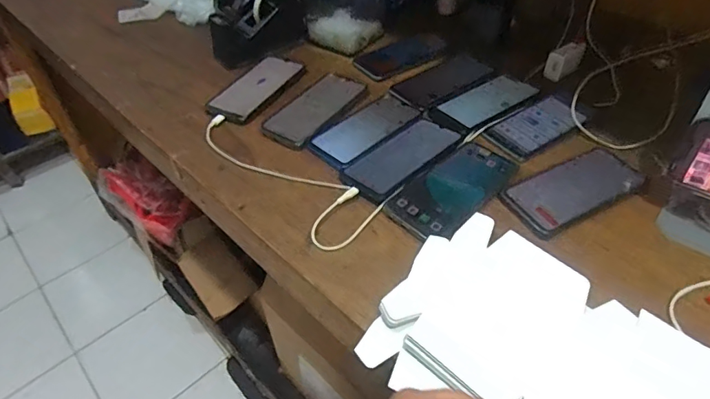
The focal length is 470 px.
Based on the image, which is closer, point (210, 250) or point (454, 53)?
point (454, 53)

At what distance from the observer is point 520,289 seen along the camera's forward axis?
467 millimetres

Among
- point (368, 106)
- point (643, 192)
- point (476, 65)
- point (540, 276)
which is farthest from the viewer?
point (476, 65)

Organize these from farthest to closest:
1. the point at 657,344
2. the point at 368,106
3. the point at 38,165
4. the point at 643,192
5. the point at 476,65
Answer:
the point at 38,165, the point at 476,65, the point at 368,106, the point at 643,192, the point at 657,344

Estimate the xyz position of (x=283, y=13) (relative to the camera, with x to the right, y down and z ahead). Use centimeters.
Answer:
(-12.5, -32.3, 81.7)

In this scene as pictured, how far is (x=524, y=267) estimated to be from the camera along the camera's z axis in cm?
48.3

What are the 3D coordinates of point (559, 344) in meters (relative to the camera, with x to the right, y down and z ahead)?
(0.186, 0.132, 0.427)

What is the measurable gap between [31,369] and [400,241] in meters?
1.273

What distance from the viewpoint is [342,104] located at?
693 mm

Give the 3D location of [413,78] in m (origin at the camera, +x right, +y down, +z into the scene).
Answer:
(0.092, -0.192, 0.744)

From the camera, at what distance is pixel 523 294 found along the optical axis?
0.463 meters

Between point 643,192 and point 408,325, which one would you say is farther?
point 643,192

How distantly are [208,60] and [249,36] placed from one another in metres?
0.084

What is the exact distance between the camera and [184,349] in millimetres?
1394

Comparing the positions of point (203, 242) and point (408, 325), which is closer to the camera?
point (408, 325)

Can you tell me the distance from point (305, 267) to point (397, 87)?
0.349m

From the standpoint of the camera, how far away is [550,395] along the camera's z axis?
0.391m

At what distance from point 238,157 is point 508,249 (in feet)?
1.198

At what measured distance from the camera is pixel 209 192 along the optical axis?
1.995 ft

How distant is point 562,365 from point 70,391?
1364 mm

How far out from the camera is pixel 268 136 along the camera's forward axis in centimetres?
66.4

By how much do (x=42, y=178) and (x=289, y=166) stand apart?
1629 mm

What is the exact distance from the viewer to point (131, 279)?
1464 millimetres
